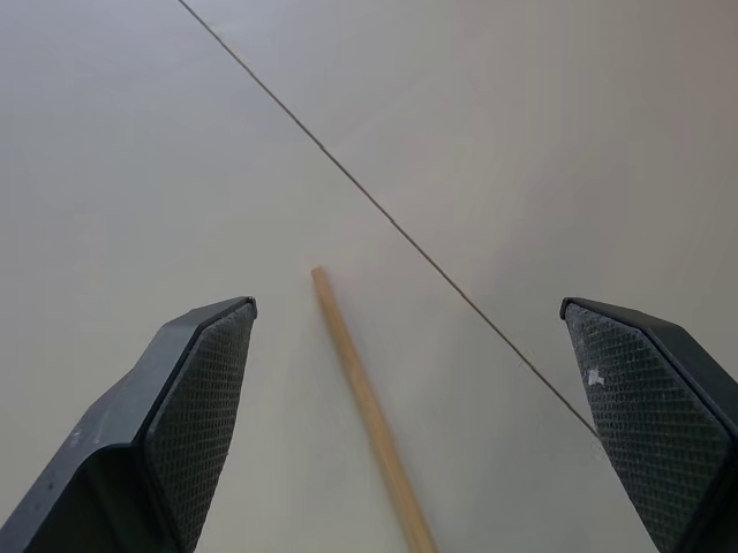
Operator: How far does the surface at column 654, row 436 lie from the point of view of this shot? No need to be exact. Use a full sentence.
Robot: The estimated depth of the surface at column 654, row 436 from the camera is 7cm.
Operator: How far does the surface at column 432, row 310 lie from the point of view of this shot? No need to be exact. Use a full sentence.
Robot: The estimated depth of the surface at column 432, row 310 from the camera is 19cm.
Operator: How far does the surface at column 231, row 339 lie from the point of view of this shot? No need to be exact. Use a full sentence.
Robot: The estimated depth of the surface at column 231, row 339 from the camera is 9cm.
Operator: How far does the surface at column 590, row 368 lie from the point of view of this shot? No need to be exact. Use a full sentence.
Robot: The estimated depth of the surface at column 590, row 368 from the camera is 9cm.
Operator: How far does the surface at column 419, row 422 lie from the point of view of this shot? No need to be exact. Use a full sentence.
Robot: The estimated depth of the surface at column 419, row 422 from the camera is 16cm.
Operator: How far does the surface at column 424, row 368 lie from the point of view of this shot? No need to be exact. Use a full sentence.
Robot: The estimated depth of the surface at column 424, row 368 from the camera is 17cm.
